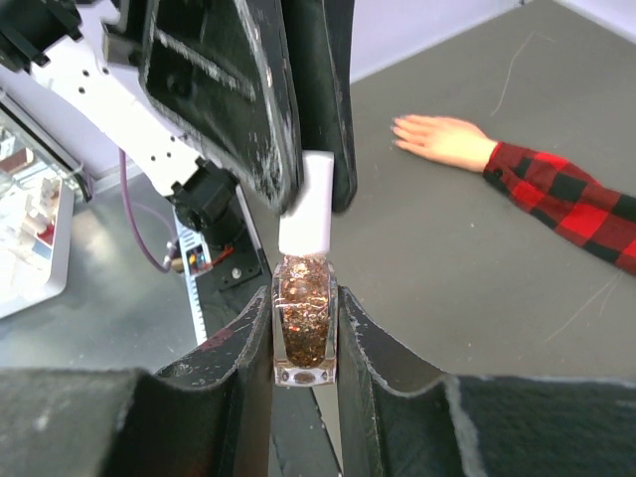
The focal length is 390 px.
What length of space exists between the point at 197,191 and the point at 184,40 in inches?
15.40

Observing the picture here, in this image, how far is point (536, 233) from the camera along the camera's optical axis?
0.506 metres

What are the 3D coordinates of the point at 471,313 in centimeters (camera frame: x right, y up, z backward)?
(18.7, -8.7, -47.2)

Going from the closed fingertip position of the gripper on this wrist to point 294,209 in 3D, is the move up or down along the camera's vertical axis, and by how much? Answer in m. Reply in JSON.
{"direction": "up", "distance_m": 0.030}

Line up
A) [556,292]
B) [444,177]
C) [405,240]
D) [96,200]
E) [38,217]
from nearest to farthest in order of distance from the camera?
[556,292]
[405,240]
[444,177]
[38,217]
[96,200]

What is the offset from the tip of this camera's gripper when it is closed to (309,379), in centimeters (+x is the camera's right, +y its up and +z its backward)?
(0.1, -2.7, 1.5)

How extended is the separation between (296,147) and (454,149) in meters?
0.521

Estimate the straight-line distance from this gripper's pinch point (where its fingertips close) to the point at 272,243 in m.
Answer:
0.466

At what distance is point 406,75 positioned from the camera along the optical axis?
2.436 ft

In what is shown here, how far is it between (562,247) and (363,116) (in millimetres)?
396

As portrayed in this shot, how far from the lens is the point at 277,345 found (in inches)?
4.99

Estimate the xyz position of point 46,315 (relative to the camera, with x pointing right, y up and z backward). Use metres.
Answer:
(-0.450, -0.122, -0.638)

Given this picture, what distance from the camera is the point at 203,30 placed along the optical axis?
0.135 m

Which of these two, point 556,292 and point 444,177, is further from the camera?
point 444,177

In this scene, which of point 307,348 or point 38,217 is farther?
point 38,217

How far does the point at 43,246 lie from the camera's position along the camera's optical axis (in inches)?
26.04

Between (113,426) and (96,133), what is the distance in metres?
0.854

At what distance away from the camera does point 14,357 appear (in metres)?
0.608

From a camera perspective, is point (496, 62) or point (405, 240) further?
point (496, 62)

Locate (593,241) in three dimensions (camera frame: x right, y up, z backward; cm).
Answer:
(33.6, 0.0, -46.9)

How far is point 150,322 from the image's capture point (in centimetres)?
58.2

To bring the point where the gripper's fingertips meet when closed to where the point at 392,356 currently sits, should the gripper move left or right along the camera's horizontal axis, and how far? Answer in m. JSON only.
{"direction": "right", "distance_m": 0.020}

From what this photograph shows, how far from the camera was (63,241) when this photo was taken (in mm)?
695

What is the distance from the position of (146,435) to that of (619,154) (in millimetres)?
679

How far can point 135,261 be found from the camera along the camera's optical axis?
657 mm

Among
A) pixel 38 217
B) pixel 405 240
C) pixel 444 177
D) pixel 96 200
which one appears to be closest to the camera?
pixel 405 240

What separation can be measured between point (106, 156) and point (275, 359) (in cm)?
80.6
